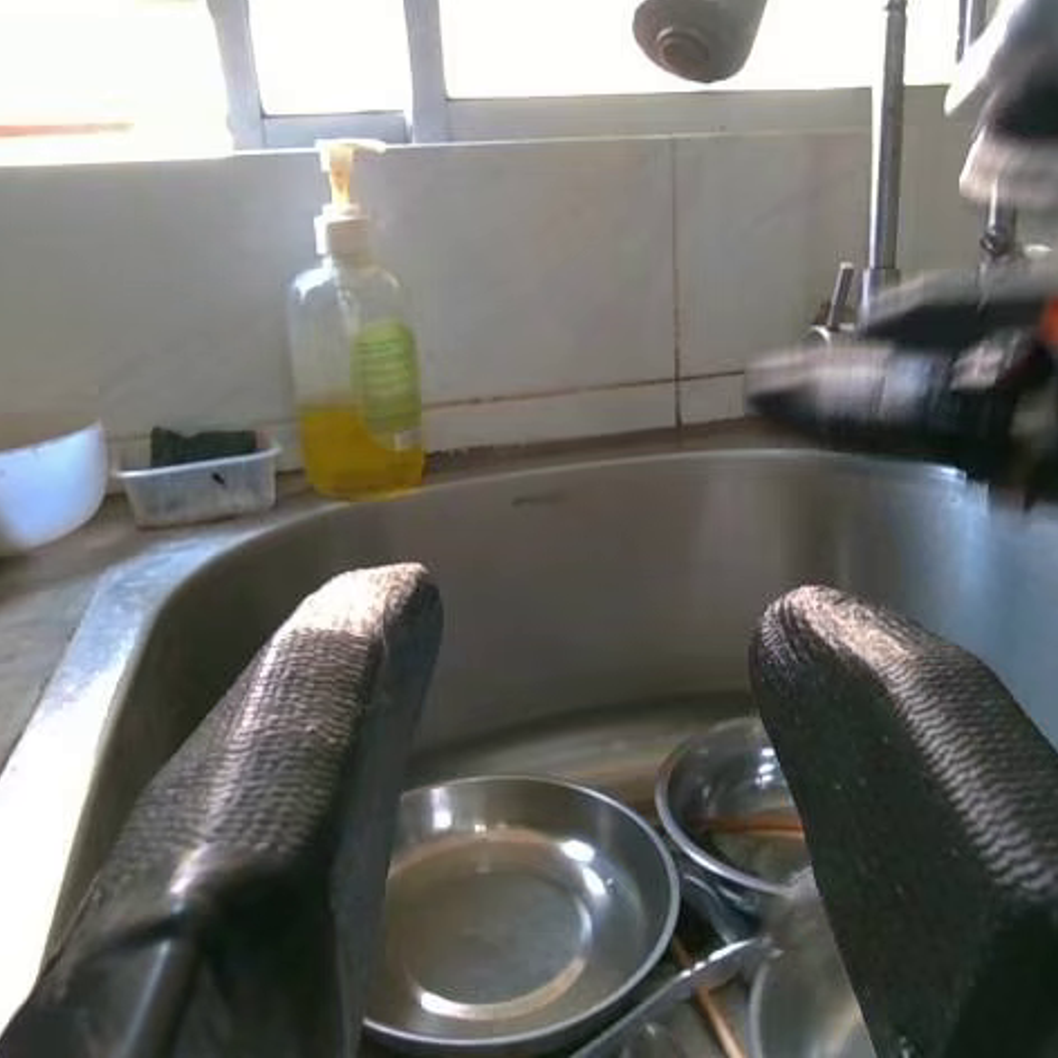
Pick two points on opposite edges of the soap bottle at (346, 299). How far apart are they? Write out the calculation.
True size ≈ 18.6 cm
Opposite edges: (328, 145), (369, 494)
Apparent size = √((369 − 328)² + (494 − 145)²) = 351 px
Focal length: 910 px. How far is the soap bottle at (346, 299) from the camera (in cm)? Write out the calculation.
Distance = focal length × true size ÷ apparent size = 910 × 18.6 ÷ 351 = 48.2 cm
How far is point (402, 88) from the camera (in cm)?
59.3
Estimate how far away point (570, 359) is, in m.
0.592
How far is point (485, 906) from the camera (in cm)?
46.7
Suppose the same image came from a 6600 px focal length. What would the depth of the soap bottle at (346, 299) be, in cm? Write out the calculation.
Distance = focal length × true size ÷ apparent size = 6600 × 18.6 ÷ 351 = 349.7 cm
